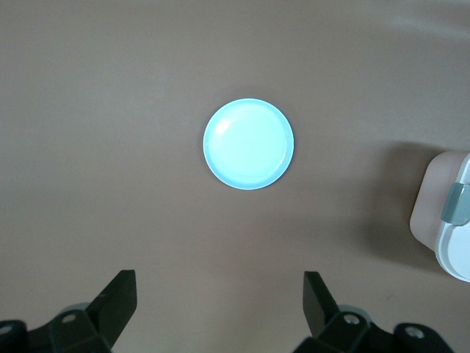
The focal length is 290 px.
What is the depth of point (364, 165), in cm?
59.6
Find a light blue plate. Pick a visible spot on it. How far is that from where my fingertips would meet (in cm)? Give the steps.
Where the fingertips would meet: at (219, 287), depth: about 16.4 cm
Light blue plate: at (248, 137), depth: about 59.4 cm
Forward = object depth - fingertip depth = 59.4 - 16.4 = 43.0 cm
Right of the fingertips: about 3.4 cm
Down from the fingertips: about -14.9 cm
Straight-line distance = sqrt(forward^2 + right^2 + down^2) = sqrt(43.0^2 + 3.4^2 + (-14.9)^2) = 45.6 cm
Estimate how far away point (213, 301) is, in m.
0.646
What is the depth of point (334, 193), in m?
0.606
